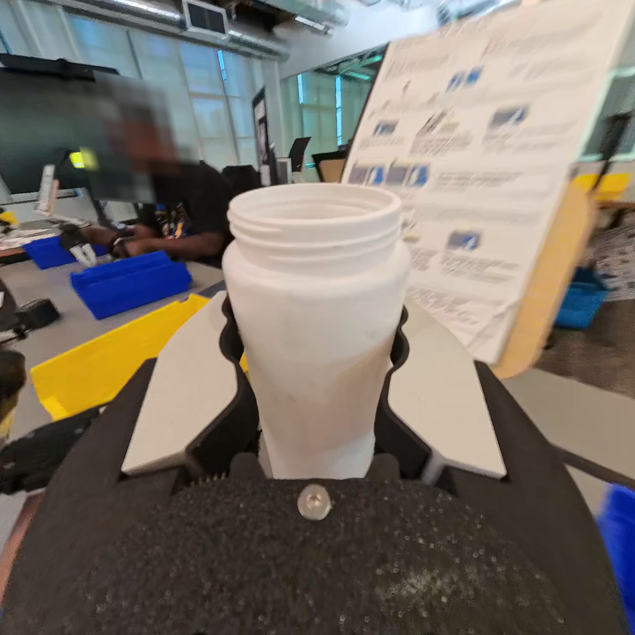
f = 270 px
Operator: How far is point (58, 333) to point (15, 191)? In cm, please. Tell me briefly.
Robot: The segment joining point (58, 333) and point (15, 191) has a length of 320.0 cm.
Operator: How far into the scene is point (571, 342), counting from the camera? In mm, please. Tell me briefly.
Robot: In camera coordinates, point (571, 342) has a depth of 1544 mm.
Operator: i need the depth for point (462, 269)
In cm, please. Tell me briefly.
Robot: The estimated depth of point (462, 269) from the camera is 33.1 cm.
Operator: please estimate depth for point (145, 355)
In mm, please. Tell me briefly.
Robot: Point (145, 355) lies at roughly 533 mm from the camera.
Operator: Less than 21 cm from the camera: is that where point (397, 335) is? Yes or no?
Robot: yes
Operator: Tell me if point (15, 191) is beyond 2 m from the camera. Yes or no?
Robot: yes
